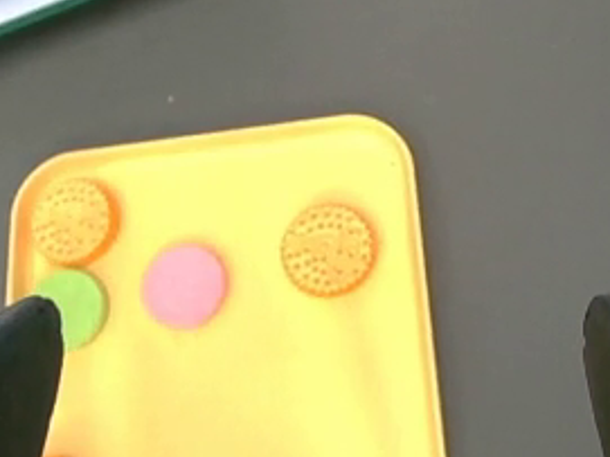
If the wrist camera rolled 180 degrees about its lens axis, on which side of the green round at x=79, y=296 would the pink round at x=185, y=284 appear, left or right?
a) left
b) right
a
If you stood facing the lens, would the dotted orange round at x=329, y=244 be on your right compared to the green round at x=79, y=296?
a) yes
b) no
b
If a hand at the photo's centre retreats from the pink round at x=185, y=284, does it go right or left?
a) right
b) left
a
